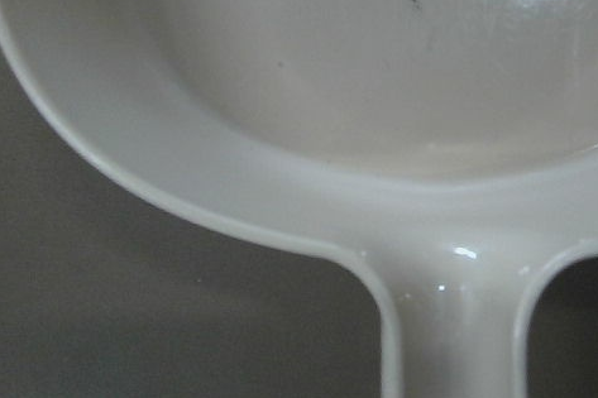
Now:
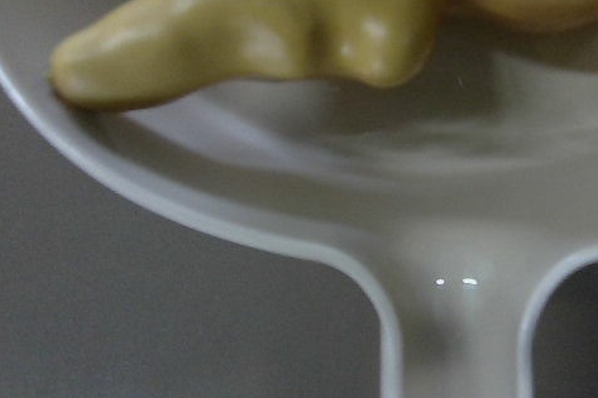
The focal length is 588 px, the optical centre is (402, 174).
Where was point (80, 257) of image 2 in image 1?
[76, 243]
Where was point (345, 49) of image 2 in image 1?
moved
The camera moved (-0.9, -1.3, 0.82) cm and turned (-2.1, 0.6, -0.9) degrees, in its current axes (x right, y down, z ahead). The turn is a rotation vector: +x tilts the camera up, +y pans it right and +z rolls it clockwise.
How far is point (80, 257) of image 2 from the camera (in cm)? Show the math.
Same point in image 1: (76, 243)
Lens distortion: small
Without the rotation = (76, 243) rotated by (2.1, -0.6, 0.9) degrees = (68, 216)
Shift in y = 216 - 257 = -41 px
Pixels from centre = 216 - 174 = 42 px
Depth = (focal length · move down - pixels from centre · move ahead) / shift = (588 · (-1.3) - 42 · 0.82) / (-41) = (-764.4 - 34.44) / (-41) = -798.84 / (-41) = 19.5 cm
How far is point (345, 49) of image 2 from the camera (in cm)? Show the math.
Same point in image 1: it moved, so can't triangulate
Depth ≈ 14.6 cm
